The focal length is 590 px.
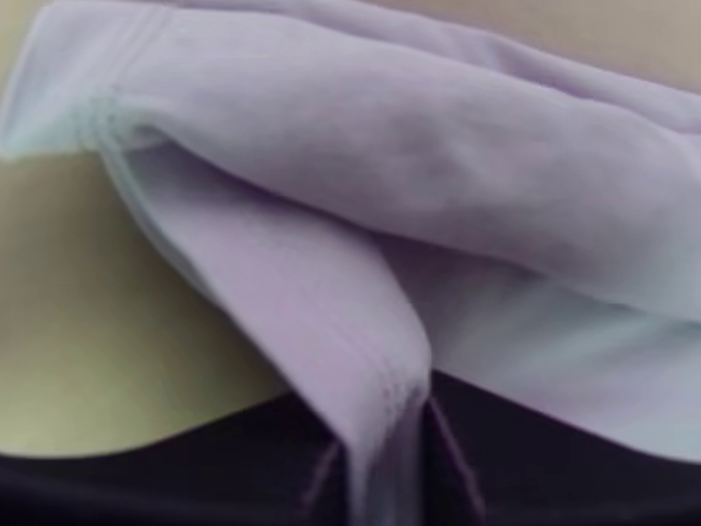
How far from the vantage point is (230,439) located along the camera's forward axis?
0.066m

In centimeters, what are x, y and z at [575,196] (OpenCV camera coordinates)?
(5.3, -1.5, 13.0)

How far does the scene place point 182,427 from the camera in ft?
0.335

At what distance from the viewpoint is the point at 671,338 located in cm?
14.7

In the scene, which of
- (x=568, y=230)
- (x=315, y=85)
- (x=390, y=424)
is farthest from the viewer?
(x=568, y=230)

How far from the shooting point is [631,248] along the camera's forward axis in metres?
0.136

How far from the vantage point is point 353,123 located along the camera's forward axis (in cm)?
10.8

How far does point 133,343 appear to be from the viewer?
0.328 ft

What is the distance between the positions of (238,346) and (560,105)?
0.093 m

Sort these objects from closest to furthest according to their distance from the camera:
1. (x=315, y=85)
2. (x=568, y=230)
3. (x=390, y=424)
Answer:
(x=390, y=424), (x=315, y=85), (x=568, y=230)

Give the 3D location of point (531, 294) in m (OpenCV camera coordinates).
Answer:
(0.042, 0.008, 0.133)

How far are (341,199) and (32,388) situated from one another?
6.8 centimetres

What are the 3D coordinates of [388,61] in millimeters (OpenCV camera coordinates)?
(8, -42, 116)

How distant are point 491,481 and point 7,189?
0.303 ft

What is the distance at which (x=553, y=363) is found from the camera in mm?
134

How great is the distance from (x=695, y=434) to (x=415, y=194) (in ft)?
0.390

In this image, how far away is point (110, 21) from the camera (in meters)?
0.099

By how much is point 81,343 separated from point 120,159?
0.034 meters

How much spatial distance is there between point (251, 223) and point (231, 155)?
0.041 ft

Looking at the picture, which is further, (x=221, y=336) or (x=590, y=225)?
(x=590, y=225)

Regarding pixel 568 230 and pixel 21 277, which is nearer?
pixel 21 277

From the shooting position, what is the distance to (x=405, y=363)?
9.8cm
